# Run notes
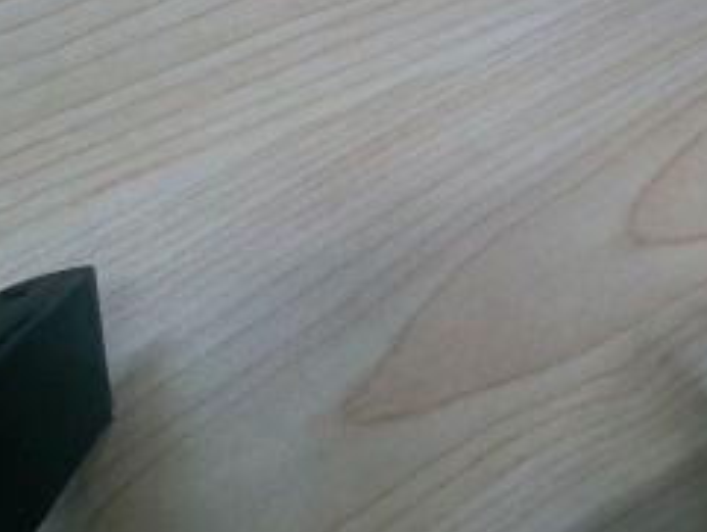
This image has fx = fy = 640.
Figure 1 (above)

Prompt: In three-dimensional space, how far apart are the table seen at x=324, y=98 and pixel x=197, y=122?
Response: About 24 mm

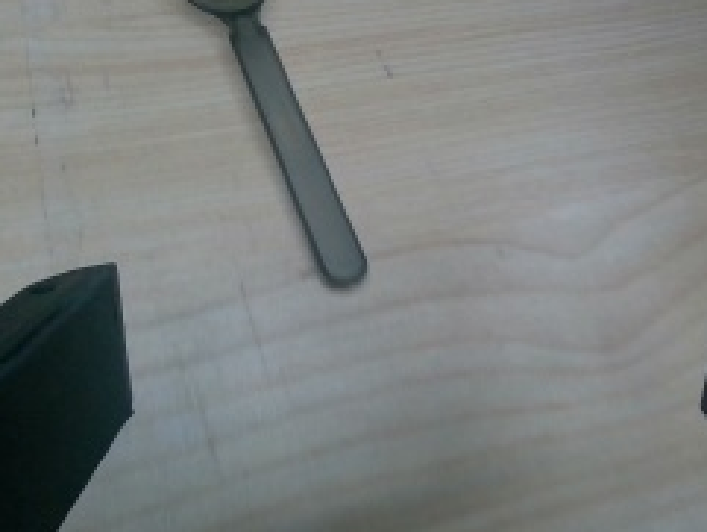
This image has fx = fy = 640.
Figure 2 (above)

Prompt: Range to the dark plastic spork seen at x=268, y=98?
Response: About 176 mm

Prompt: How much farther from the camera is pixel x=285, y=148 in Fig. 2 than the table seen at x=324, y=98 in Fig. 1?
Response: 47 mm

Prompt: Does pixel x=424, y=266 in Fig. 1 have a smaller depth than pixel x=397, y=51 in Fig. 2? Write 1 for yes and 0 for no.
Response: 1

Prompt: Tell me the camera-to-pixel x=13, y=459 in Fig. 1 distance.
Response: About 67 mm

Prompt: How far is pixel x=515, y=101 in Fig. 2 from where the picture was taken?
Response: About 183 mm

